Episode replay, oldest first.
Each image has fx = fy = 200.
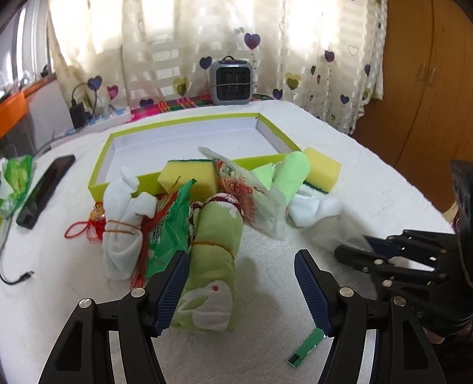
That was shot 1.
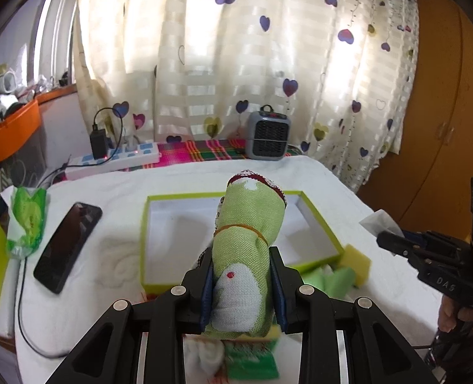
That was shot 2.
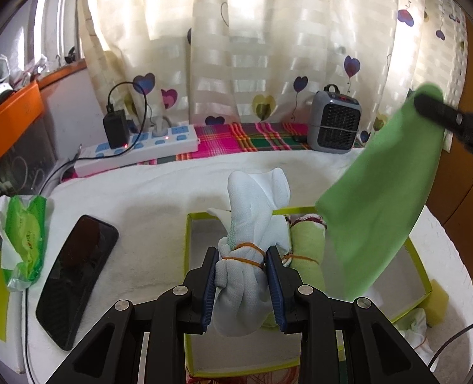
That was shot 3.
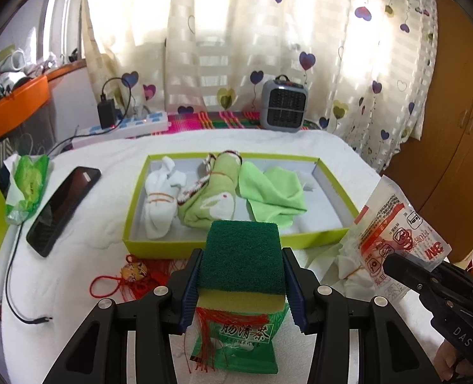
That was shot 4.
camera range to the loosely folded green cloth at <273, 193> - 23.3 cm
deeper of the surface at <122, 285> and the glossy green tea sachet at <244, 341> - the surface at <122, 285>
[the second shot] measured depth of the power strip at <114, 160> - 39.4 cm
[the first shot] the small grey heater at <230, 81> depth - 46.7 cm
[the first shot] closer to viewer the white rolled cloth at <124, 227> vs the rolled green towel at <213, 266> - the rolled green towel
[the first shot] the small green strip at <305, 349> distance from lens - 10.5 cm
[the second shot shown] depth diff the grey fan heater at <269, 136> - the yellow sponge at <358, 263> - 24.9 cm
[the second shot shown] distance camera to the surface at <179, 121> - 50.7 cm
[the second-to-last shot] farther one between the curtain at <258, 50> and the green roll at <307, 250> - the curtain
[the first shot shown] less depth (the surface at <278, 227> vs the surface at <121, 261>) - the surface at <121, 261>
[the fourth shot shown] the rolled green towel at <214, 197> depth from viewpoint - 20.0 cm
